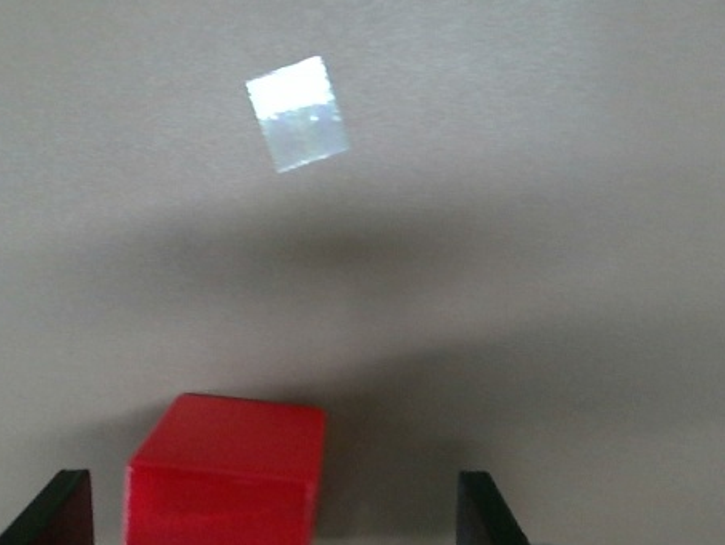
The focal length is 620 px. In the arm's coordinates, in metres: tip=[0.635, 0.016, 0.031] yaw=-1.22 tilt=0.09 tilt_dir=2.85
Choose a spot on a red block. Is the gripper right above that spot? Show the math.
Red block: at (223, 476)
Where the gripper would land: (276, 485)
Error right in the picture ≈ -0.013 m
Error up in the picture ≈ 0.004 m
Picture right, in the arm's axes = (cos(yaw), sin(yaw)) = (cos(-1.22), sin(-1.22)) = (0.344, -0.939)
Picture up, in the arm's axes = (-sin(yaw), cos(yaw)) = (0.939, 0.344)
Move = error right * picture right + error up * picture up = -0.013 * (0.344, -0.939) + 0.004 * (0.939, 0.344) = (-0.001, 0.014) m
New position = tip + move = (0.635, 0.016) + (-0.001, 0.014) = (0.634, 0.030) m
Length of the move = sqrt((-0.001)^2 + 0.014^2) = 0.014 m
Lined up (within 0.02 m)? 0.014 < 0.02, so yes
